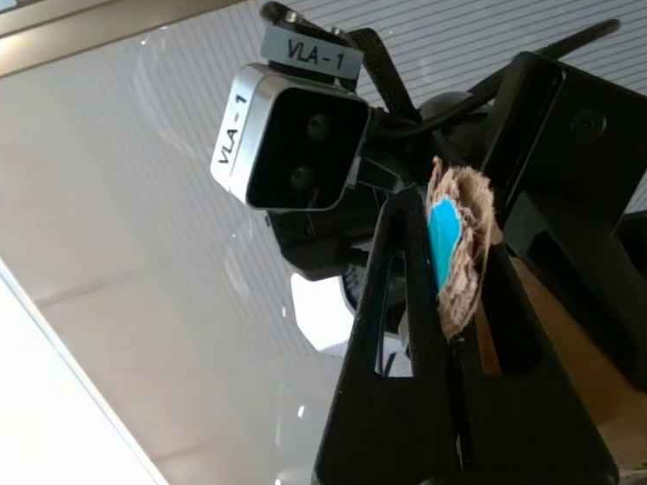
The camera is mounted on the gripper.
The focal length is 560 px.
The camera's distance to the spot at (88, 282) comes out to 797 mm.
The spot at (120, 70) has a depth from the camera of 650 mm.
The camera sees the spot at (299, 120) at a depth of 178 mm.
Seen from the camera, the spot at (358, 172) lies at a depth of 223 mm.
The camera is separated from the spot at (43, 403) by 902 mm.
The spot at (88, 282) and the spot at (186, 54) are 349 mm apart.
The estimated depth of the spot at (186, 54) from the camera is 641 mm.
The image puts the spot at (105, 238) at a depth of 765 mm.
